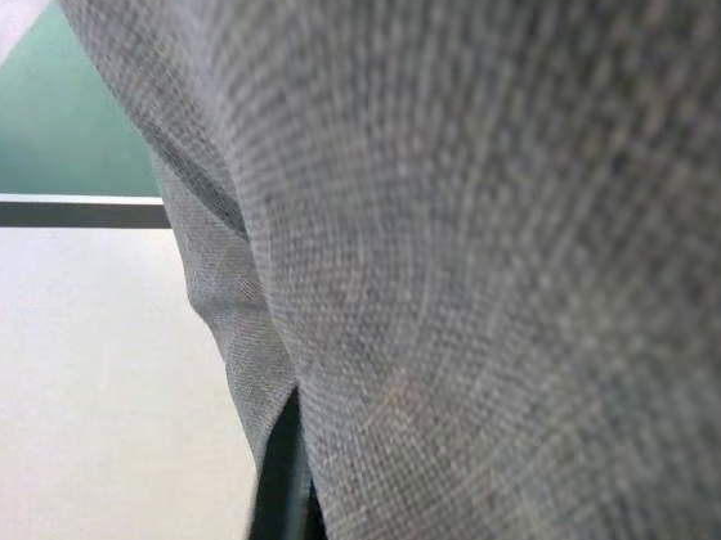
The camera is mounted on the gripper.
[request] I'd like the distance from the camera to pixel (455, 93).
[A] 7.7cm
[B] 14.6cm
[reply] A
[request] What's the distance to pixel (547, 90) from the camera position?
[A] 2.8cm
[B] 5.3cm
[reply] B
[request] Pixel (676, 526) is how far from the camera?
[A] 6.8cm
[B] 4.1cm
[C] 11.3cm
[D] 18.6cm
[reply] A
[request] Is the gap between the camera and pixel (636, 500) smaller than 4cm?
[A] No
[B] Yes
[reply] A
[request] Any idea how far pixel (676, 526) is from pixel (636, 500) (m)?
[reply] 0.005m
